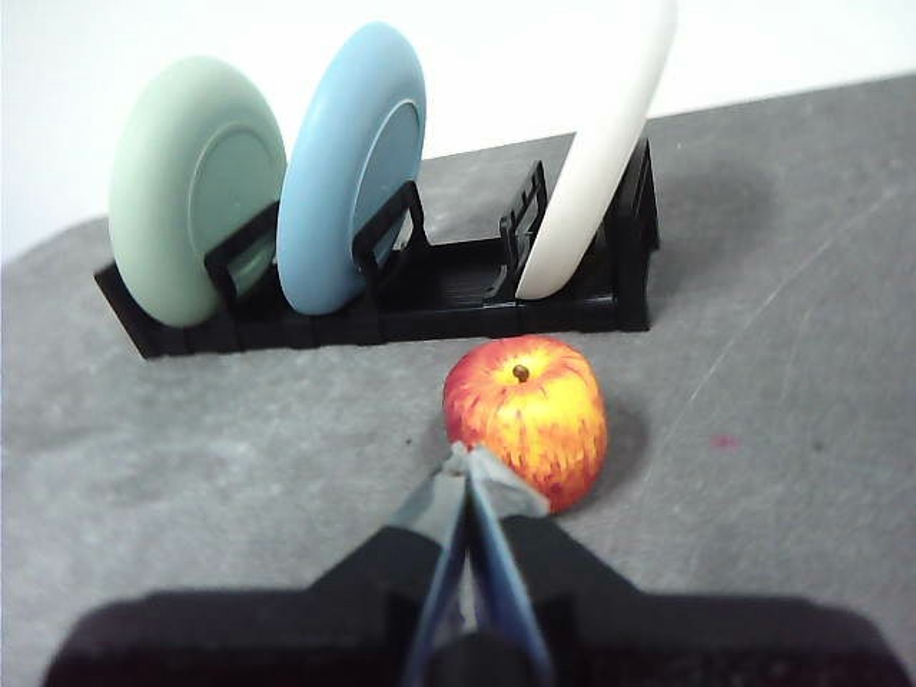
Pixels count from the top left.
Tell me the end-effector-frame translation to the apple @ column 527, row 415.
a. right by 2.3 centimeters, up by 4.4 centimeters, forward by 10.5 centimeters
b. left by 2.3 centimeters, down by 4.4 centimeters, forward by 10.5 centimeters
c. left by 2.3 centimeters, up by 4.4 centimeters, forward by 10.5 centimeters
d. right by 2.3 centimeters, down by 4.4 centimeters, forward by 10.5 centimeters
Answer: d. right by 2.3 centimeters, down by 4.4 centimeters, forward by 10.5 centimeters
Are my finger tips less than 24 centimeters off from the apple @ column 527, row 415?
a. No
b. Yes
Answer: b. Yes
